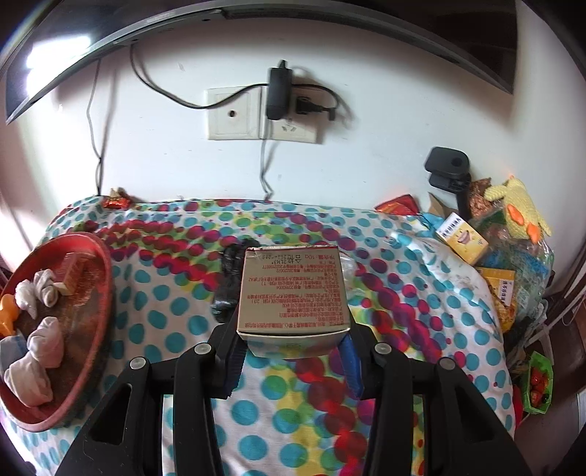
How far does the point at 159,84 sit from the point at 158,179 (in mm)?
179

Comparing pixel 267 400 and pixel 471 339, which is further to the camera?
pixel 471 339

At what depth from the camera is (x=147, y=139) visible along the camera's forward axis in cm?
29.8

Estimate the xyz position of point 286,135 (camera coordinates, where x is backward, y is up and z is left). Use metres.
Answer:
(-0.310, 0.171, 0.009)

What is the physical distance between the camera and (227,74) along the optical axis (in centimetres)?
24.3

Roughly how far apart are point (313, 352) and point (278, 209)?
30.4 centimetres

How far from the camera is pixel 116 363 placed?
160 mm

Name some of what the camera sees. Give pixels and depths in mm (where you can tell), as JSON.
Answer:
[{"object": "knitted yellow toy", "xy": [519, 204]}, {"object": "small tan cardboard box", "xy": [290, 289], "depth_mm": 94}, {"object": "round red tray", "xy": [106, 278], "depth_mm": 196}, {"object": "wall socket", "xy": [256, 113], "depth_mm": 284}]

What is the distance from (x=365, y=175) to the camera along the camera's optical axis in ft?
1.19

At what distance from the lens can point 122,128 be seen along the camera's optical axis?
0.27 metres

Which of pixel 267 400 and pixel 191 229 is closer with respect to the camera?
pixel 267 400

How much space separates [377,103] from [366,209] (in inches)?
7.91

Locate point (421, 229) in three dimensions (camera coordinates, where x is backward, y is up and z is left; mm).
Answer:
(-363, 35, -235)

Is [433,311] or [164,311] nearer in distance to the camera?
[164,311]

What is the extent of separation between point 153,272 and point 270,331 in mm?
247

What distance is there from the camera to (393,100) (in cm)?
26.8

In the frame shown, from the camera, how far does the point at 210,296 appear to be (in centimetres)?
24.5

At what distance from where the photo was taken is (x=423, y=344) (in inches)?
8.33
